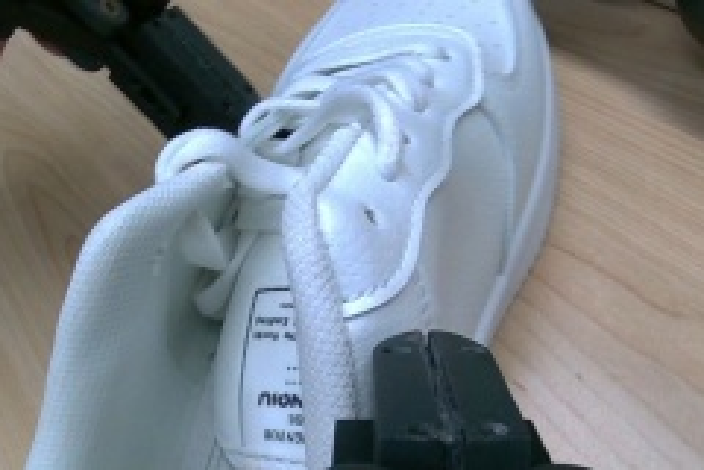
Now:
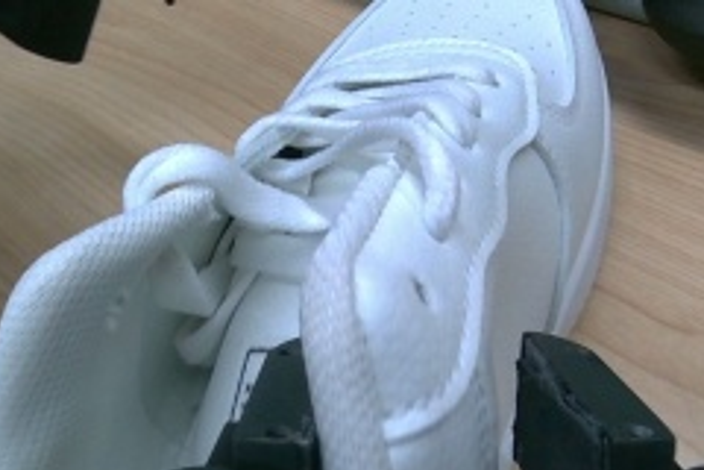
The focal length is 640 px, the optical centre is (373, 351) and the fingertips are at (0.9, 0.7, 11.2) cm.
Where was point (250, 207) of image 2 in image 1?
[253, 177]
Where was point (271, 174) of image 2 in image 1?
[269, 151]
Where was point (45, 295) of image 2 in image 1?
[109, 244]
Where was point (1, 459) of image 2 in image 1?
[77, 375]
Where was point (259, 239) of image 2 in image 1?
[259, 204]
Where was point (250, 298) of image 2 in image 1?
[253, 254]
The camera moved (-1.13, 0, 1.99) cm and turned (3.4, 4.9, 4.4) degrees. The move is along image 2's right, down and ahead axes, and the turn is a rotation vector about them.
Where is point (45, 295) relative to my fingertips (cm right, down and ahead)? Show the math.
In image 1: (109, 244)
Lens distortion: small
Without the rotation = (109, 244) rotated by (-3.4, -4.9, -4.4) degrees = (38, 302)
Shift in x = 38 - 45 = -7 px, too small to triangulate
Depth by eye ≈ 8.1 cm
Right of the camera = (x - centre x) · depth / focal length = (45 - 373) · 8.1 / 640 = -4.2 cm
Down from the camera = (y - centre y) · depth / focal length = (295 - 351) · 8.1 / 640 = -0.7 cm
Offset = (right, down, depth) - fingertips = (-4.2, -0.7, 8.1) - (0.9, 0.7, 11.2) = (-5.1, -1.4, -3.1) cm
Between the fingers? no
